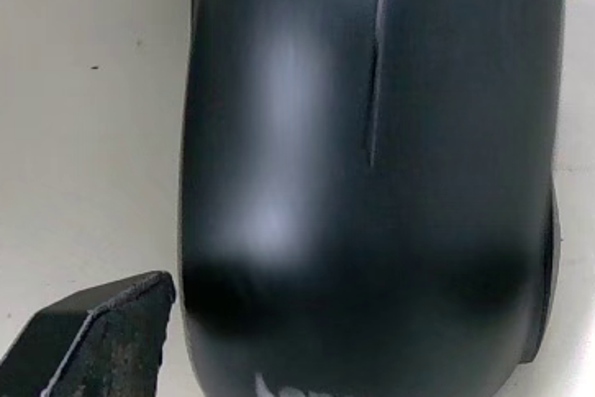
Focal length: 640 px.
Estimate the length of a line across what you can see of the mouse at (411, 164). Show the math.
True span ≈ 6.1 cm
Endpoints: (180, 158), (551, 168)
Apparent span = √((551 − 180)² + (168 − 158)²) = 371 px
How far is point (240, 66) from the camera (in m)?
0.102
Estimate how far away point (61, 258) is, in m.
0.133
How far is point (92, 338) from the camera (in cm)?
7.1
